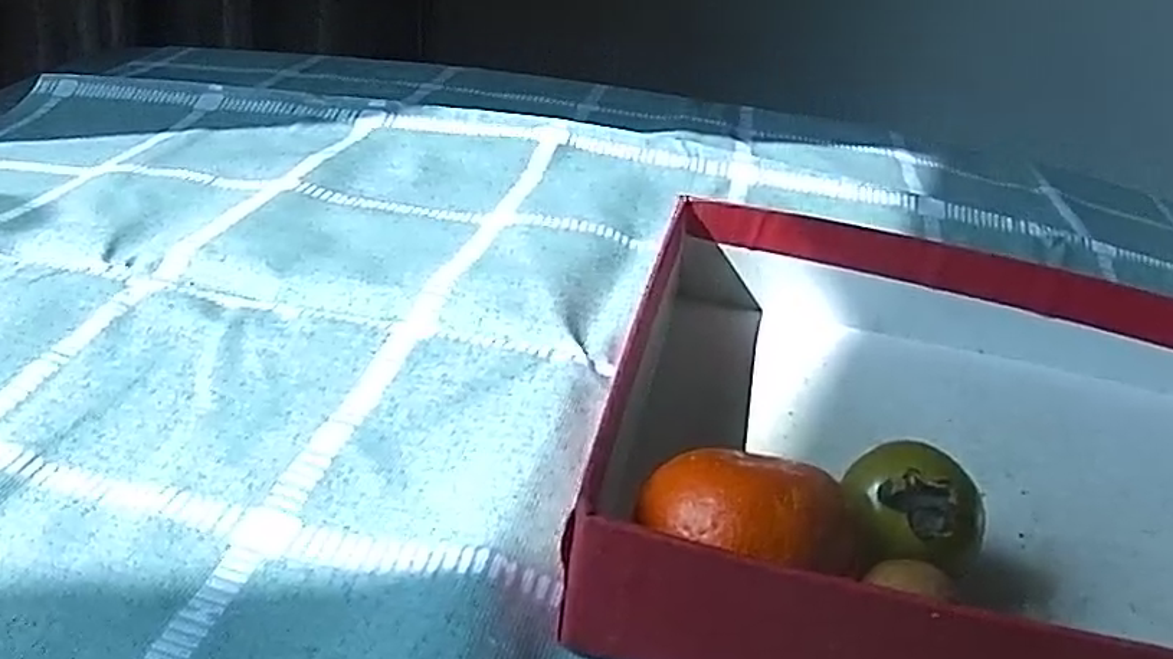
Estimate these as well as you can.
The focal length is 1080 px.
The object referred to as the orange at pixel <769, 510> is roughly 1.6 inches long.
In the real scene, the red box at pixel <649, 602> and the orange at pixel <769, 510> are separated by 1.1 inches, point to point.
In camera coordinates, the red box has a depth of 7.7 inches.
